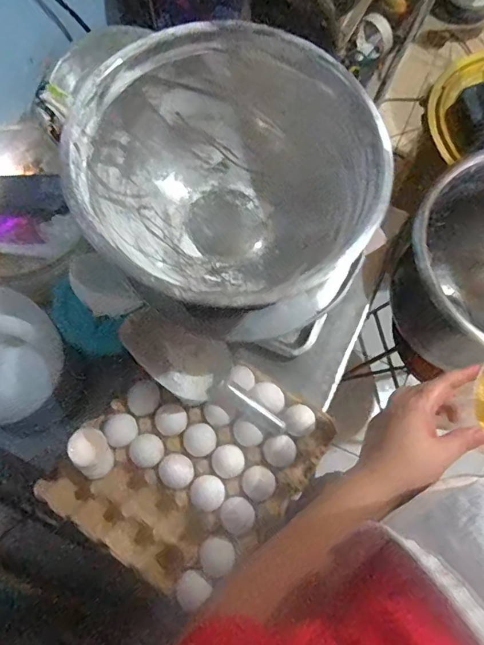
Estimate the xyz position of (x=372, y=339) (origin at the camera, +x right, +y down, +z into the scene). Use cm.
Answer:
(42.6, 5.7, 148.5)

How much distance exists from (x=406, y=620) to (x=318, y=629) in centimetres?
4.0

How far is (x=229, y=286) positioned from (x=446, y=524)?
1.089 feet

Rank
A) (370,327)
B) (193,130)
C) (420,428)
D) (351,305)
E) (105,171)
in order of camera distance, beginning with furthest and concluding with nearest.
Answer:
1. (370,327)
2. (351,305)
3. (193,130)
4. (105,171)
5. (420,428)

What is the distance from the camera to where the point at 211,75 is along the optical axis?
516 millimetres

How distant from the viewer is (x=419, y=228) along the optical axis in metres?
0.682

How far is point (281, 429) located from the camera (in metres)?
0.586

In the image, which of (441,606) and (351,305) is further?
(351,305)

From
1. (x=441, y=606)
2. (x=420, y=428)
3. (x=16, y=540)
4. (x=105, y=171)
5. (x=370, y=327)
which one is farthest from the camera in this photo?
(x=370, y=327)

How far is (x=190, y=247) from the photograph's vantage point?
1.811ft

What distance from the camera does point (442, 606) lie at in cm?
19.9

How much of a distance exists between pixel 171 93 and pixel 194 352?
0.320 meters

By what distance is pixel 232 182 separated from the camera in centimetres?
58.7

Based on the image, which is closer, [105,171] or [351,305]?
[105,171]

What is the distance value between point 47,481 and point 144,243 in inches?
13.72

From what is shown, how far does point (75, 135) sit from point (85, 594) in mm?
926

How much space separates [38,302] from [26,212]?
0.163m

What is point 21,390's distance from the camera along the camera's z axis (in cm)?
52.7

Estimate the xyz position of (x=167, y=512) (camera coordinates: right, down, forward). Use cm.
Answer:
(-9.9, 25.4, 60.8)

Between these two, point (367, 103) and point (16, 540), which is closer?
point (367, 103)

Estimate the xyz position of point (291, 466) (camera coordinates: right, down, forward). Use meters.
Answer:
(0.065, 0.190, 0.601)

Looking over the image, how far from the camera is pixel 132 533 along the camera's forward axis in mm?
590

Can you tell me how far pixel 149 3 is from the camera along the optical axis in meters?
0.803
